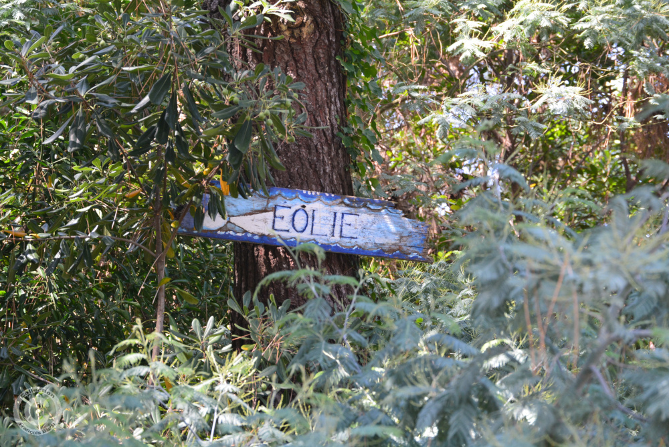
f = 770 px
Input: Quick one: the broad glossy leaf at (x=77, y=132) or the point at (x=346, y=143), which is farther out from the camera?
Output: The point at (x=346, y=143)
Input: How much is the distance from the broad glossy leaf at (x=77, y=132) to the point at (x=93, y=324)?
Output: 0.85 metres
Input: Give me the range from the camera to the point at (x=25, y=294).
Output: 2.59 metres
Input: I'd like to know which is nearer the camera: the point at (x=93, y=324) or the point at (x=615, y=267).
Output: The point at (x=615, y=267)
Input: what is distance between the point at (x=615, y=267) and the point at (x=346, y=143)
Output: 1.31 metres
